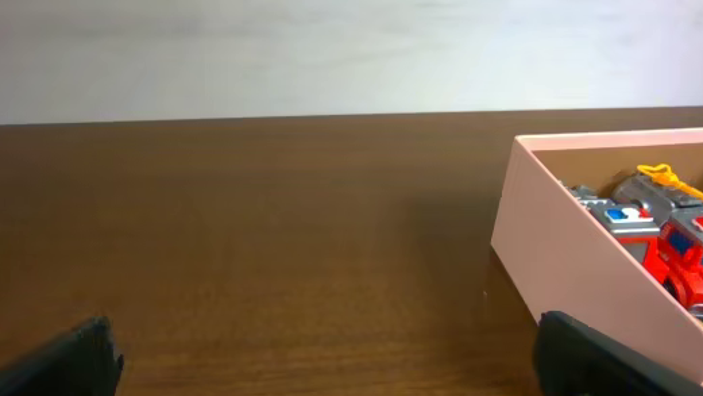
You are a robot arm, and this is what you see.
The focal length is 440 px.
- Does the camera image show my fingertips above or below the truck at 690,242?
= below
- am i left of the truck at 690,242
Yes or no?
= yes
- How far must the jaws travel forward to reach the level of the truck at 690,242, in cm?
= 16.1
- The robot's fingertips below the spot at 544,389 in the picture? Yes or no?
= no
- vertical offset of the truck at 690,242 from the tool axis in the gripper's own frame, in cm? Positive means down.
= 8.3
